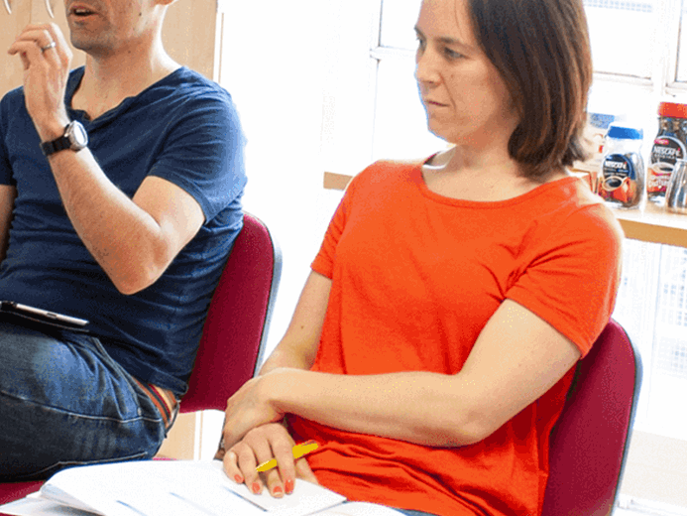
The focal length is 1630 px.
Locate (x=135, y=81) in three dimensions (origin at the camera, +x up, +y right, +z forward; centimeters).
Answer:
(26, -31, 239)

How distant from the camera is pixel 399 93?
3.81 meters

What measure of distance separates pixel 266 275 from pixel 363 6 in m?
1.66

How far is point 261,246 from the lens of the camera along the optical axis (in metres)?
2.27

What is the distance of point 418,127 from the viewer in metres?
3.75

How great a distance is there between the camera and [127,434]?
2.19 metres

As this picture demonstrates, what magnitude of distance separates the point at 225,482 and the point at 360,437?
0.17 metres

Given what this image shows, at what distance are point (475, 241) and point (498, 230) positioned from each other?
29 mm

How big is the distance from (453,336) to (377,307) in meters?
0.11

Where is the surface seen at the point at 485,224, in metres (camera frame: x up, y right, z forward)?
(0.04, 0.17, 1.93)

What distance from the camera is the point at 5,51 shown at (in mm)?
3660

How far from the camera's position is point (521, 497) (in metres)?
1.87

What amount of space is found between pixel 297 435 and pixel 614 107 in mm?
1849

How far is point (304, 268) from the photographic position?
372 cm

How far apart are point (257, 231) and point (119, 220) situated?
239 millimetres

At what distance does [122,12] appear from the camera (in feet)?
7.67

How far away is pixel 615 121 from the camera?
316cm

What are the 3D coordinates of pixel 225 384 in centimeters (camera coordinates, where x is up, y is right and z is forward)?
(-18, -16, 227)
